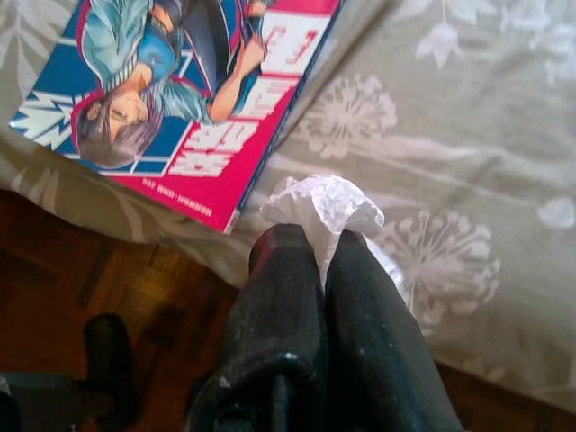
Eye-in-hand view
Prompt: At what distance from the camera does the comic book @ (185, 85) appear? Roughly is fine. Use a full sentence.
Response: The distance between the camera and the comic book @ (185, 85) comes out to 229 mm.

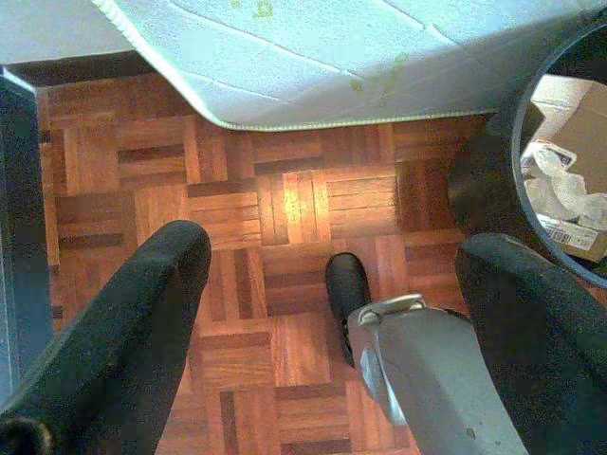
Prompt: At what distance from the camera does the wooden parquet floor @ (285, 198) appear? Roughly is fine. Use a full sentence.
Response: The distance between the camera and the wooden parquet floor @ (285, 198) comes out to 654 mm.

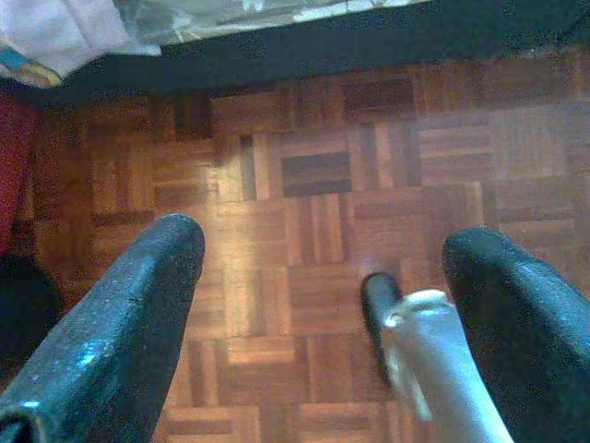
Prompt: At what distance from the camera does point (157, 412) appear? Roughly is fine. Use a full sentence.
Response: The distance between the camera and point (157, 412) comes out to 71 mm.

